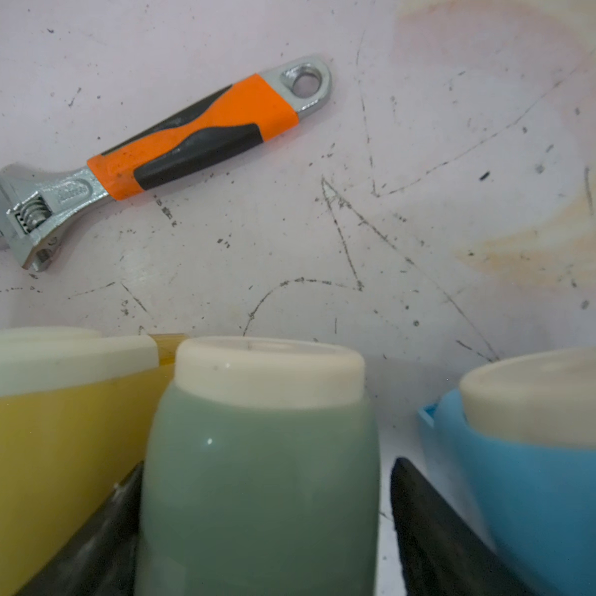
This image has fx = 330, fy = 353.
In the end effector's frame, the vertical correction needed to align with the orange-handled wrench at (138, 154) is 2.8 inches up.
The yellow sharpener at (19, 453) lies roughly 2.5 inches from the fingertips.
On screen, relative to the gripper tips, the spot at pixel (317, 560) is lower.
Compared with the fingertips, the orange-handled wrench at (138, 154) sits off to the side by 2.5 inches to the left.
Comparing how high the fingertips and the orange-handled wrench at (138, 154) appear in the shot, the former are lower.
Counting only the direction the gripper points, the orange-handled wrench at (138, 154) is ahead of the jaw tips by 4.1 inches.
